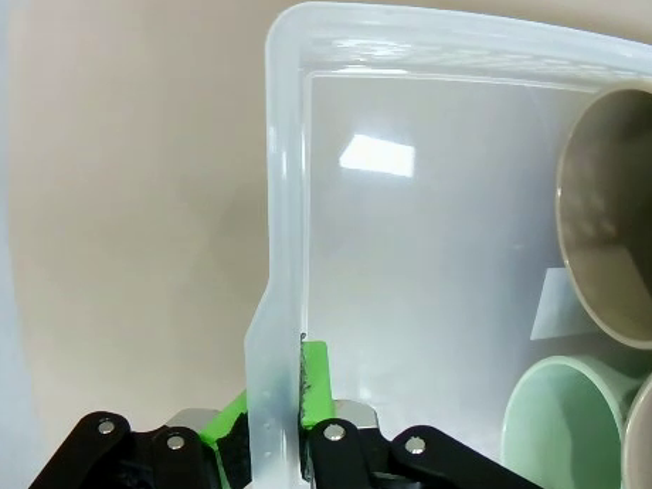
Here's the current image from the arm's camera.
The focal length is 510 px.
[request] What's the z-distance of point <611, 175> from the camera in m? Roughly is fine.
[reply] 0.17 meters
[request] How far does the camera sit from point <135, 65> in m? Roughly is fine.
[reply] 0.23 meters
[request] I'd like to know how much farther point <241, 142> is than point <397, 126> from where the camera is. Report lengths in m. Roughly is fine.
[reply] 0.05 meters
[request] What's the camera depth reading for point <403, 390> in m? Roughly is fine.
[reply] 0.22 meters
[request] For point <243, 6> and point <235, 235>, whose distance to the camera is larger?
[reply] point <235, 235>
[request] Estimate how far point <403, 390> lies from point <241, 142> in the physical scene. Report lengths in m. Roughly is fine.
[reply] 0.14 meters
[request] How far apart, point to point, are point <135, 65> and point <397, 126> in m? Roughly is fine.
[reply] 0.14 meters
